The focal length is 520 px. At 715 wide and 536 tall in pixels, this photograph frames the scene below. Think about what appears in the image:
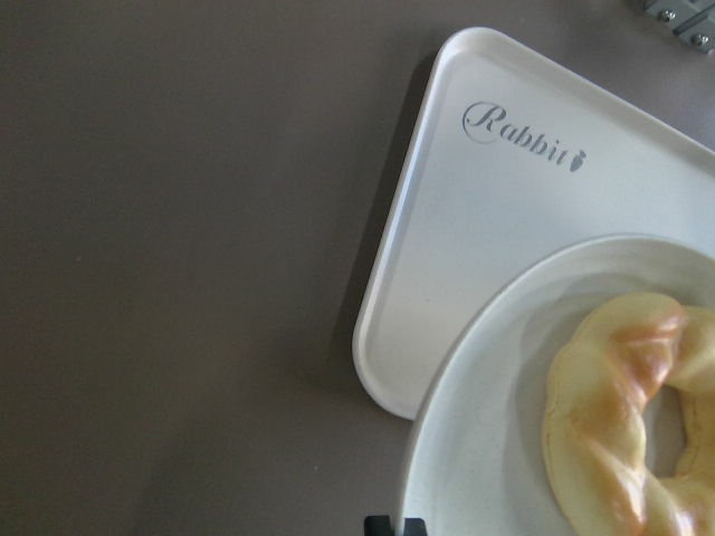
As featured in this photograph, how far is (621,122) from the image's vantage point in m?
0.354

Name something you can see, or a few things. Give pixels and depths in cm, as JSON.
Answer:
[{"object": "donut", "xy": [626, 412], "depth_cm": 16.9}, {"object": "plate", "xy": [480, 446], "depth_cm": 17.7}]

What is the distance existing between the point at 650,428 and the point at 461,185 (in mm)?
166

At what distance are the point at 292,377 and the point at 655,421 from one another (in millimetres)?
165

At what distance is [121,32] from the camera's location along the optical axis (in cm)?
26.1

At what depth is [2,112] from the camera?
0.242 meters

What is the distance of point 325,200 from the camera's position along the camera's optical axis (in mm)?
286

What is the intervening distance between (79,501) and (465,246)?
0.773ft

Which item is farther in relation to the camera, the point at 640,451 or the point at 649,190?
the point at 649,190

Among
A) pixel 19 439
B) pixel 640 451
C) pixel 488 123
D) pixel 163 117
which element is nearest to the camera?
pixel 640 451

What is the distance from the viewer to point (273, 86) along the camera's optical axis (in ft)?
0.930

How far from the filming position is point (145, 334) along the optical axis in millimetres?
252

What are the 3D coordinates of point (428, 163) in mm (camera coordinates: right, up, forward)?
(41, 63, 304)

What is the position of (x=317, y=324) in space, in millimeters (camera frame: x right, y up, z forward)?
(-21, -29, 278)

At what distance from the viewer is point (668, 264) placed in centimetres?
19.7

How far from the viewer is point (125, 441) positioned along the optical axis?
0.244 metres

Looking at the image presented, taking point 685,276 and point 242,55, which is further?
point 242,55

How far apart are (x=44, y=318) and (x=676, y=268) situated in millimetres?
271
